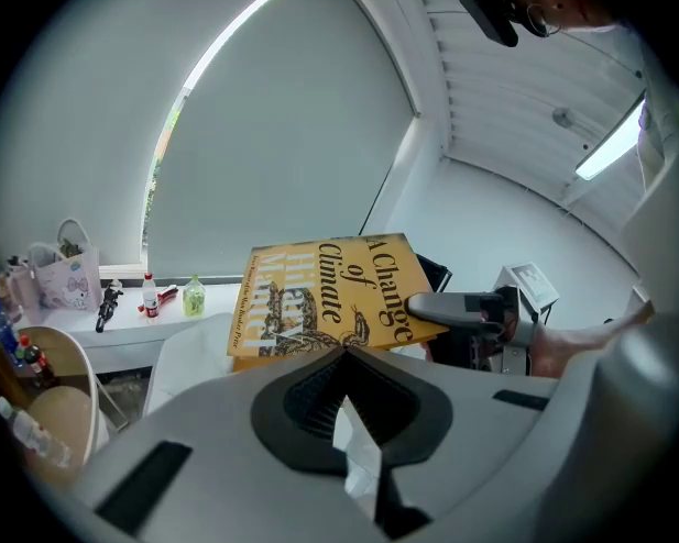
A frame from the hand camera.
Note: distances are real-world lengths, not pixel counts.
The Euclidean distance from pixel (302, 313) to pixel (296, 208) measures nine hundred sixty millimetres.
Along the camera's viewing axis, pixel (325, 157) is nine hundred thirty-four millimetres out.
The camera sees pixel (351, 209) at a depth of one thousand four hundred nineteen millimetres.
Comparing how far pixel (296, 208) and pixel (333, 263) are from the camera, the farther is pixel (296, 208).
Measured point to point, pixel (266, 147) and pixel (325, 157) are four hundred two millimetres apart.
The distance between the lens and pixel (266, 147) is six hundred fifty-six millimetres.
